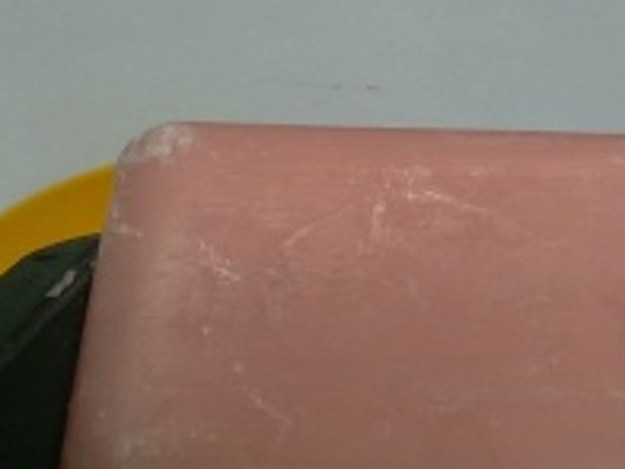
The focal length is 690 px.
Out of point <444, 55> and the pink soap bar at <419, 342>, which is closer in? The pink soap bar at <419, 342>
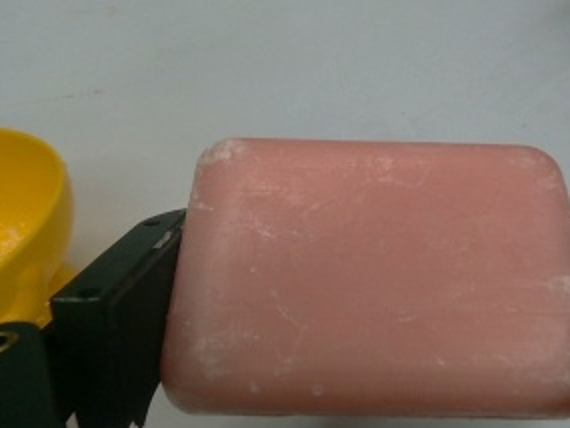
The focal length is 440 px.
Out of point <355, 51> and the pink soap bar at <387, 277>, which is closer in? The pink soap bar at <387, 277>
